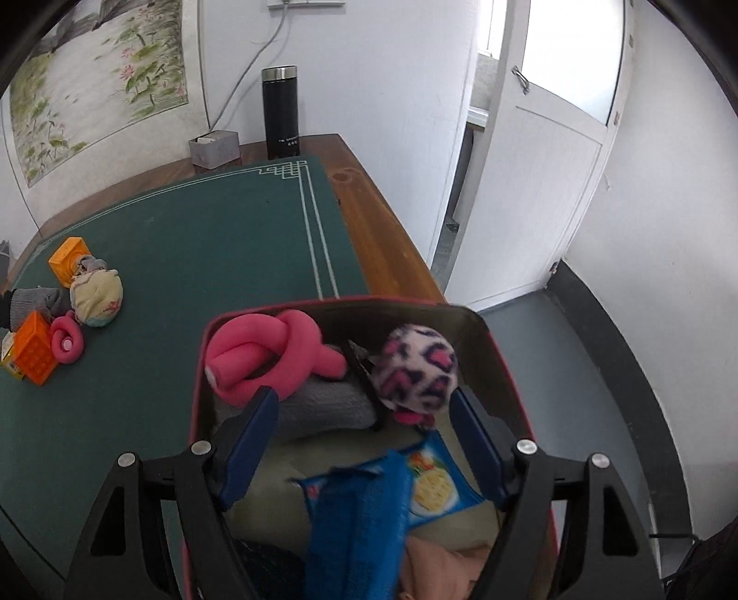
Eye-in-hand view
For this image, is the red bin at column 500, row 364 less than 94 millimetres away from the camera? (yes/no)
No.
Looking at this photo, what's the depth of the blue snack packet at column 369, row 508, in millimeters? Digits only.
96
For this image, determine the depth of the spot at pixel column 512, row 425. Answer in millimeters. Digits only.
138
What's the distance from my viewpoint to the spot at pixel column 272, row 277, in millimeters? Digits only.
264
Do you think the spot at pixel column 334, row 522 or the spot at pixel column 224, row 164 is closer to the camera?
spot at pixel column 334, row 522
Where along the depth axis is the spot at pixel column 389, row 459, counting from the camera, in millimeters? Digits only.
112
